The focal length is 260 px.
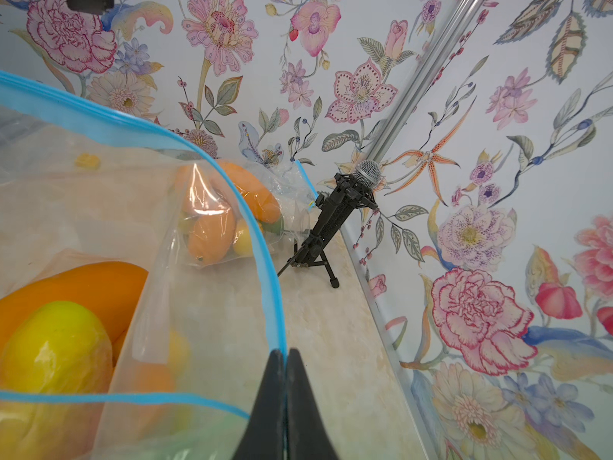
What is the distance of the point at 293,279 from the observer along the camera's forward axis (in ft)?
1.68

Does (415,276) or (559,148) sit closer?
(559,148)

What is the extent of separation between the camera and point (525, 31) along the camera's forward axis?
456 mm

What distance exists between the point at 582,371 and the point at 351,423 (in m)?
0.27

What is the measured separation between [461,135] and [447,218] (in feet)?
0.52

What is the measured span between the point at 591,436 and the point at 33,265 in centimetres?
65.6

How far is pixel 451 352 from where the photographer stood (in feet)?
1.42

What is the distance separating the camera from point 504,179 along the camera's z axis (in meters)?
0.43

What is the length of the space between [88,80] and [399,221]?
0.77m

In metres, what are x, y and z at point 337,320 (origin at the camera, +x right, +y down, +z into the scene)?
(0.055, 0.156, 0.487)

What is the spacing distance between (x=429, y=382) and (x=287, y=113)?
607 mm

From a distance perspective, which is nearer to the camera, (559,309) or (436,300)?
(559,309)

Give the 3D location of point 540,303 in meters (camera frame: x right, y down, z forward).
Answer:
(0.295, 0.086, 0.350)

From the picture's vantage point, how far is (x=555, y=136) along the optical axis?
379 millimetres

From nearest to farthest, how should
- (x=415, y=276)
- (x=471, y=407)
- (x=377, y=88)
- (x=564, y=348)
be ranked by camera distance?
(x=564, y=348), (x=471, y=407), (x=415, y=276), (x=377, y=88)

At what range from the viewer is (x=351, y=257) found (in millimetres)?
679

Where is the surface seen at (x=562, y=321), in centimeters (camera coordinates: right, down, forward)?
(30.1, 10.0, 32.9)

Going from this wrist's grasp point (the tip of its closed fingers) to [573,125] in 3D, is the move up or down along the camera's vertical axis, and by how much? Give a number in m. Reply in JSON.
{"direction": "up", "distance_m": 0.178}

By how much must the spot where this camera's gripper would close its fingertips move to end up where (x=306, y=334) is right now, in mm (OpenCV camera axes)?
(4, 113, 336)

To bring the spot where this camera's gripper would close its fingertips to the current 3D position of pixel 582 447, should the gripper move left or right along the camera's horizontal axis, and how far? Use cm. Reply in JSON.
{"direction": "right", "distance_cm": 29.1}

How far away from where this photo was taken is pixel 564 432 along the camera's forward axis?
30.9 cm

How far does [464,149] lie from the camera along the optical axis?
0.50 metres

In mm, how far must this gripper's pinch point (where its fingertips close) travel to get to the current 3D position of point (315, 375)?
330

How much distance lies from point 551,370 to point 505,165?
0.888ft

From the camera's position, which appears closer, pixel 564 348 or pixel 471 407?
pixel 564 348

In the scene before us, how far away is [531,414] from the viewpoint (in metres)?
0.34

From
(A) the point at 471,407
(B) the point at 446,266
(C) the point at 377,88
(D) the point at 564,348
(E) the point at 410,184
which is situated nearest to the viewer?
(D) the point at 564,348
